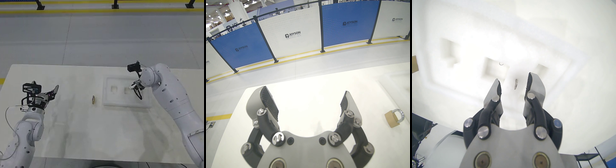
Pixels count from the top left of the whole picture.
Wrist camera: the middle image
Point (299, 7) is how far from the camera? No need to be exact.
163 centimetres
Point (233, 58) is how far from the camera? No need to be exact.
228 centimetres
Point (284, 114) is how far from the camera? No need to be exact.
31 centimetres
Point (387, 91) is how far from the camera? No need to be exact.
28 centimetres
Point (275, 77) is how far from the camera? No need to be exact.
188 centimetres
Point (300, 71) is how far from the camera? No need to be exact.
183 centimetres
